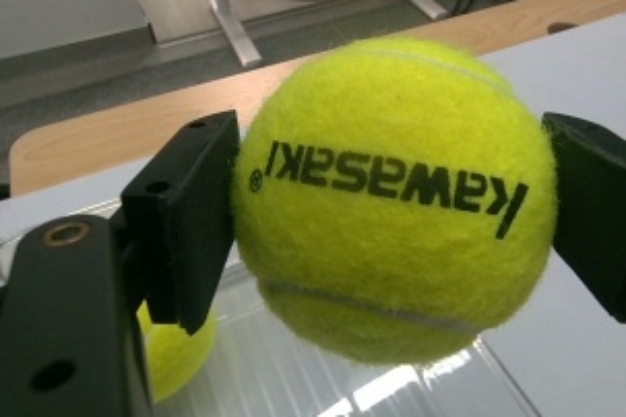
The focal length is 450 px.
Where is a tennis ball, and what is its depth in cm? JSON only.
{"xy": [393, 186], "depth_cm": 8.1}
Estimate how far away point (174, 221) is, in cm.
7.6
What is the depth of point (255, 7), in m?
1.85
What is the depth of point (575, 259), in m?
0.10
